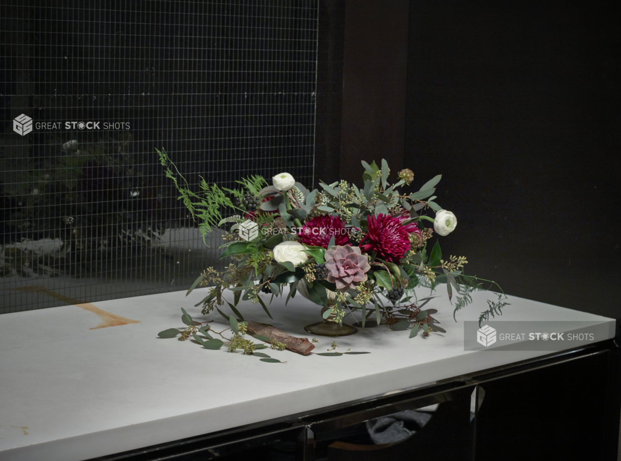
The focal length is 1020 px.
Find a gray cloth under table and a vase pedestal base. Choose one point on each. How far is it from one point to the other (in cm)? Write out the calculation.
Gray cloth under table: at (399, 424), depth: about 162.7 cm
Vase pedestal base: at (330, 329), depth: about 176.6 cm
Offset in the image plane: about 17.6 cm
Depth offset = 176.6 - 162.7 = 13.9 cm
Total distance = sqrt(offset in the image plane^2 + depth offset^2) = sqrt(17.6^2 + 13.9^2) = 22.4 cm
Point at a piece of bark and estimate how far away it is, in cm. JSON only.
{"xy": [281, 337], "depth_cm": 170.1}
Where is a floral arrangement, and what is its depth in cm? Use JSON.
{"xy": [334, 247], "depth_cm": 164.5}
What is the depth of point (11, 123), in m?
1.844
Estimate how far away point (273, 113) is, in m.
2.184
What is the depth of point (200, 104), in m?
2.066
